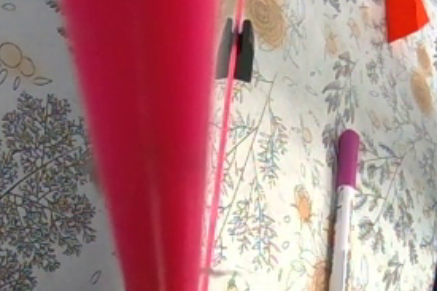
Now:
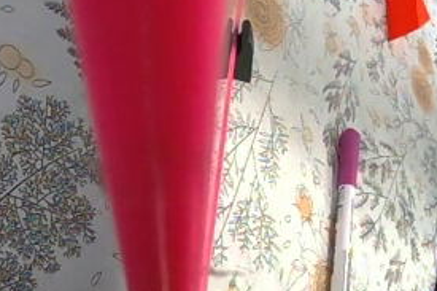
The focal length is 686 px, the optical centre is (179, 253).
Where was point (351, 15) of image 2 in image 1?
[351, 16]
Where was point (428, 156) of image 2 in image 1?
[426, 158]
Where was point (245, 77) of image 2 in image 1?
[245, 77]
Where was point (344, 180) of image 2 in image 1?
[343, 181]
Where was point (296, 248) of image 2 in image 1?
[295, 249]
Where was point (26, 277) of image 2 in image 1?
[25, 275]
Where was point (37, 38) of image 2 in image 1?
[38, 37]
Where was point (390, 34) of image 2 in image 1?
[389, 36]
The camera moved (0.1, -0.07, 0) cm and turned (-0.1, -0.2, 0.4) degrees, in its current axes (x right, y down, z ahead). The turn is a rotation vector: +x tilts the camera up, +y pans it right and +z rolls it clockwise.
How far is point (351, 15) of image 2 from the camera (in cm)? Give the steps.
Same point in image 1: (351, 16)
Lens distortion: small
Corrected for the turn = (351, 16) rotated by (0.1, 0.2, -0.4) degrees = (352, 13)
Parallax in y = 13 - 15 = -2 px, too small to triangulate
Depth by eye ≈ 49.1 cm
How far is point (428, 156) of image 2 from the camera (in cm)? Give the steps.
Same point in image 1: (426, 158)
Lens distortion: small
Corrected for the turn = (426, 158) rotated by (0.1, 0.2, -0.4) degrees = (428, 155)
Parallax in y = 155 - 156 = -1 px, too small to triangulate
Depth by eye ≈ 53.8 cm
